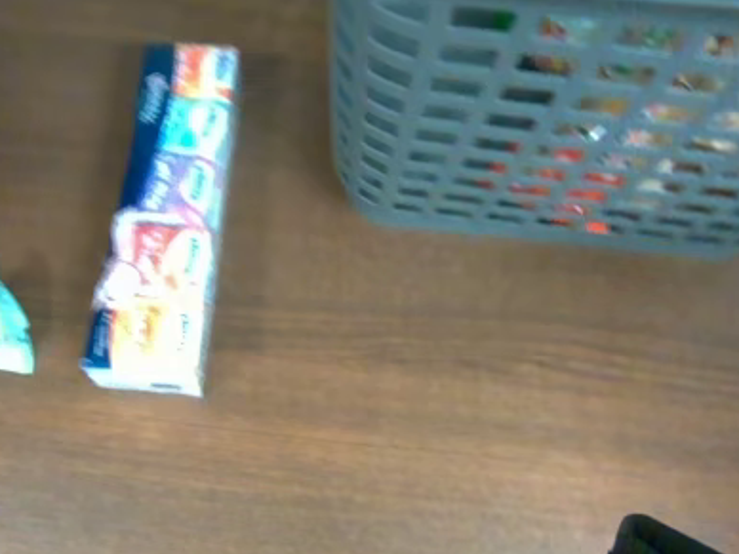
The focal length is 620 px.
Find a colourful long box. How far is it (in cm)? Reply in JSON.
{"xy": [151, 307], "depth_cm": 40.1}
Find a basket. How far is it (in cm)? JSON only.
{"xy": [680, 124], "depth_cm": 31.3}
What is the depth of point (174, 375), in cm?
40.1
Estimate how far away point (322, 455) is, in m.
0.43
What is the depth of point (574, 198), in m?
0.40
